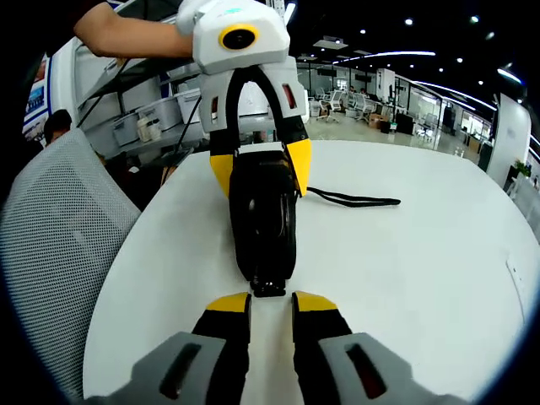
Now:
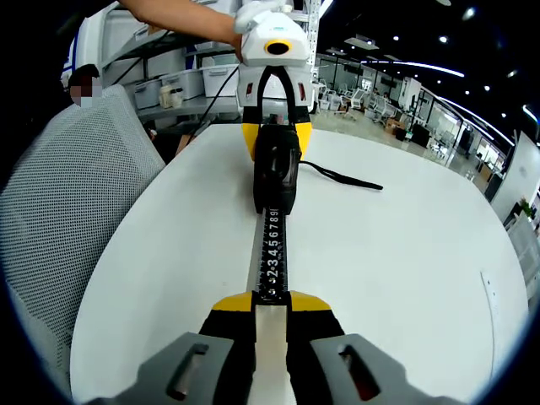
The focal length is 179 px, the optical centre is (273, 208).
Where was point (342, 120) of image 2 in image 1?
[325, 124]
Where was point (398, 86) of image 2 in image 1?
[373, 79]
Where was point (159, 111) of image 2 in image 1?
[140, 146]
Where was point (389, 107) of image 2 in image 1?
[368, 102]
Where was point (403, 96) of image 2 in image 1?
[380, 88]
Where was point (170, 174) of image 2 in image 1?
[147, 224]
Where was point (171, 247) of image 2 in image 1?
[158, 327]
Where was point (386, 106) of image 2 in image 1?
[365, 102]
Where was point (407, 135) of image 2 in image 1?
[392, 126]
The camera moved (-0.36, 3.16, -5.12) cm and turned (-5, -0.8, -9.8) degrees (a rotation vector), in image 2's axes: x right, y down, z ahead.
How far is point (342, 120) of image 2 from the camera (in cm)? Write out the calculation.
Match in image 1: (325, 124)
Lens distortion: too large to triangulate
Estimated depth ≈ 338.3 cm
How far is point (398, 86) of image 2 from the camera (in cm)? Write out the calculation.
Match in image 1: (373, 79)
Lens distortion: too large to triangulate
Estimated depth ≈ 365.4 cm
